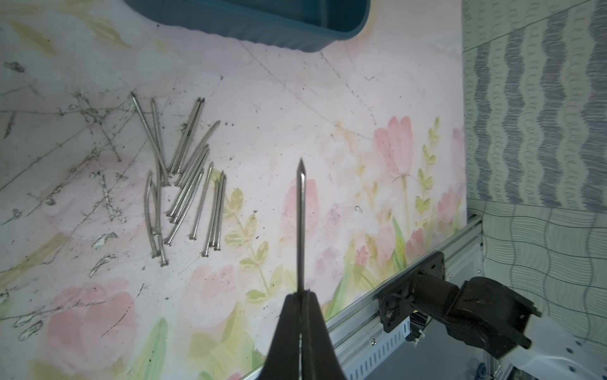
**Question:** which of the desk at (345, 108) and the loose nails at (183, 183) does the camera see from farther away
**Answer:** The desk.

